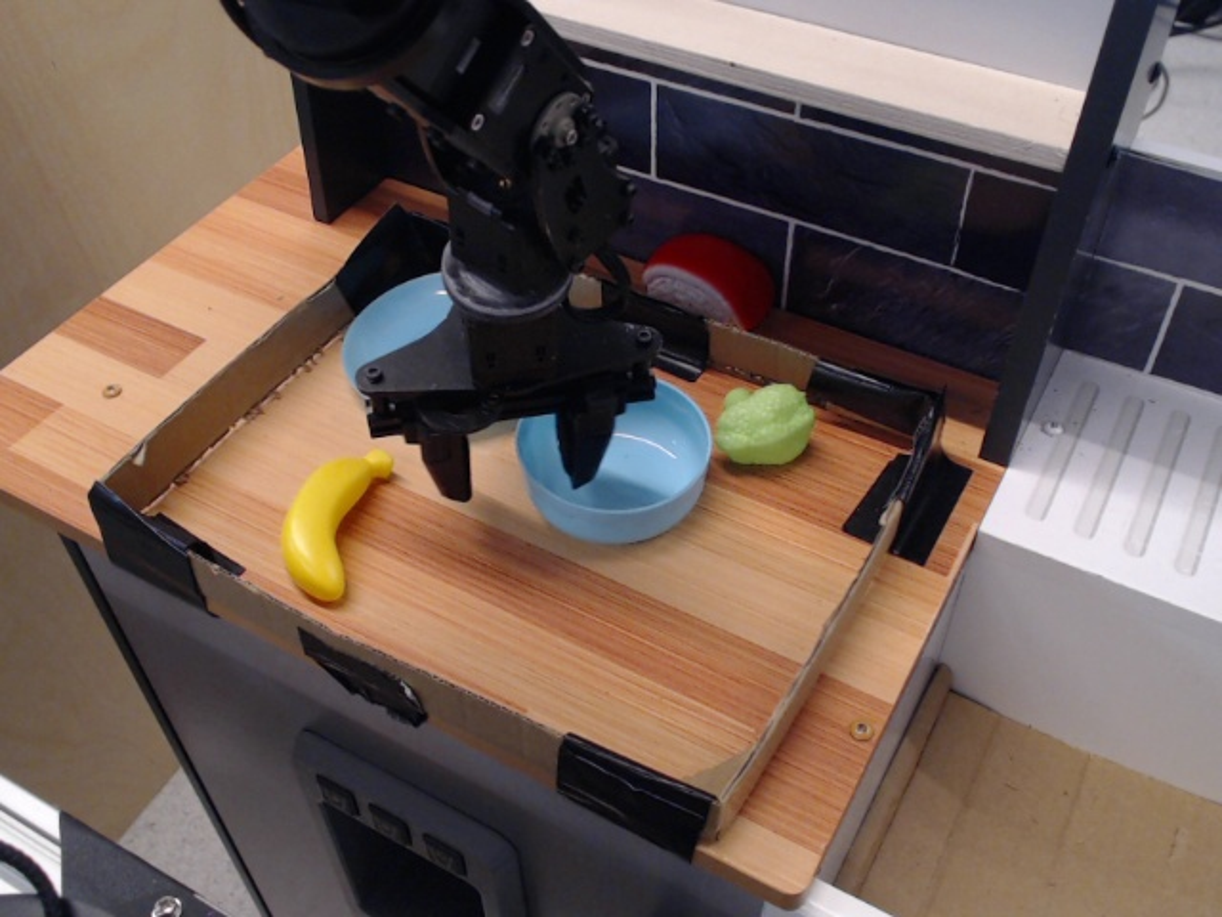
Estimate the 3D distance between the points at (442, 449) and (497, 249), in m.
0.093
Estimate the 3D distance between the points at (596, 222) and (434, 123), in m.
0.079
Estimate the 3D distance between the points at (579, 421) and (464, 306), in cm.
7.4
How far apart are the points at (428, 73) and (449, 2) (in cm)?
3.0
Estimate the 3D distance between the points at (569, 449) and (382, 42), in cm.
22.5
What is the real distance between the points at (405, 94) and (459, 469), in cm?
17.7
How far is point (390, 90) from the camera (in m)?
0.246
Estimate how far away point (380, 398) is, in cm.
37.8
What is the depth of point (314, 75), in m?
0.230
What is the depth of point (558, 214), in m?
0.310
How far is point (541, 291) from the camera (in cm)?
34.4
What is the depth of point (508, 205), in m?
0.316
